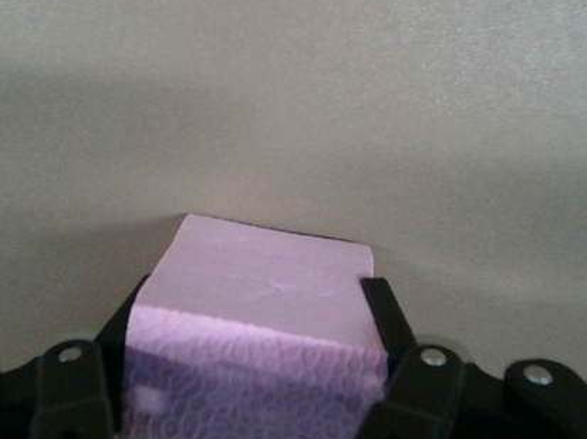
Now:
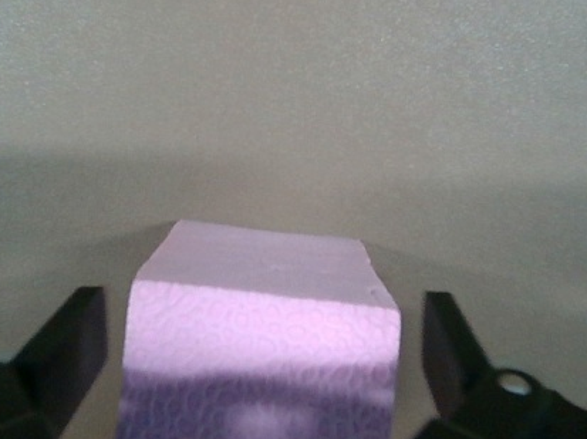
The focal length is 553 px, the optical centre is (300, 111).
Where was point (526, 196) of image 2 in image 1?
[553, 264]
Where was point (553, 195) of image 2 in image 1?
[578, 265]
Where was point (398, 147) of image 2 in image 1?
[439, 205]
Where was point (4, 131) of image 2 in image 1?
[50, 151]
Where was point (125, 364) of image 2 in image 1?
moved
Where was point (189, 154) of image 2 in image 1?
[235, 192]
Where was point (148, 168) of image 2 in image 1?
[192, 202]
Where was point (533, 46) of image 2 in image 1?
[581, 121]
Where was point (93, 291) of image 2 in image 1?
on the gripper
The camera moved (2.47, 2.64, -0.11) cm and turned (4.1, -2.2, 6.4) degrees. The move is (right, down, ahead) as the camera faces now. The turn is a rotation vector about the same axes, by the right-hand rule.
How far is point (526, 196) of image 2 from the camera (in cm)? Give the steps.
Same point in image 1: (553, 264)
Lens distortion: small
With the camera's turn undone = (553, 264) rotated by (-4.1, 2.2, -6.4) degrees = (603, 279)
Shift in y = 279 - 196 = 83 px
Pixels from centre = 279 - 111 = 168 px
Depth = (focal length * move down - pixels from centre * move ahead) / shift = (553 * 2.64 - 168 * (-0.11)) / 83 = (1459.92 - (-18.48)) / 83 = 1478.4 / 83 = 17.8 cm
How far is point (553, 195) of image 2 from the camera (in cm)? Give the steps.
Same point in image 1: (578, 265)
Lens distortion: small
With the camera's turn undone = (578, 265) rotated by (-4.1, 2.2, -6.4) degrees = (630, 277)
Shift in y = 277 - 195 = 82 px
Pixels from centre = 277 - 111 = 166 px
Depth = (focal length * move down - pixels from centre * move ahead) / shift = (553 * 2.64 - 166 * (-0.11)) / 82 = (1459.92 - (-18.26)) / 82 = 1478.18 / 82 = 18.0 cm
